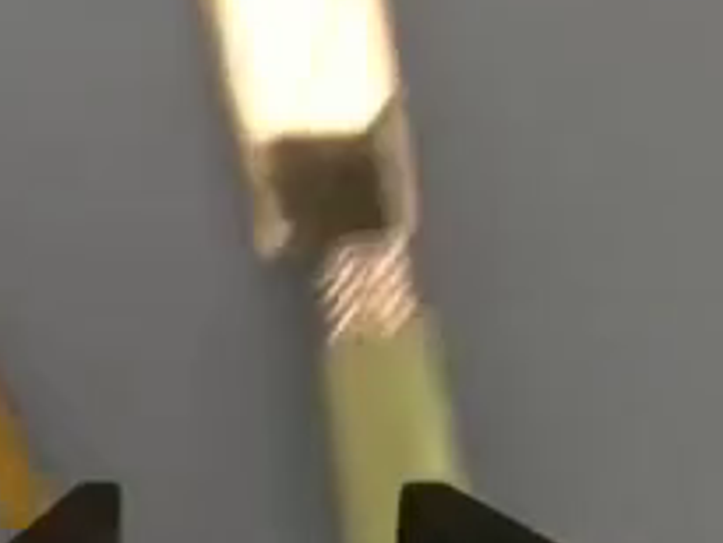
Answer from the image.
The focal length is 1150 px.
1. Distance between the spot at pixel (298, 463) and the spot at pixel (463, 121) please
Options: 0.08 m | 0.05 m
0.05 m
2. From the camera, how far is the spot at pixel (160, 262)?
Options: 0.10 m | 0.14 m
0.14 m
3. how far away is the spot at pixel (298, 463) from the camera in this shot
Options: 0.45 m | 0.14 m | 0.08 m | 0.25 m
0.14 m
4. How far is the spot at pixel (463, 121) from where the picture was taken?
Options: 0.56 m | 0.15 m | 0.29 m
0.15 m
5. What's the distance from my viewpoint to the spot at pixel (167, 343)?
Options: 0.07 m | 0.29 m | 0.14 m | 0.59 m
0.14 m
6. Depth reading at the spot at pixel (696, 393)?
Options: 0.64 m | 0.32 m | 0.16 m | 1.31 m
0.16 m
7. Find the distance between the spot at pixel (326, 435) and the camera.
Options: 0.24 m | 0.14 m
0.14 m
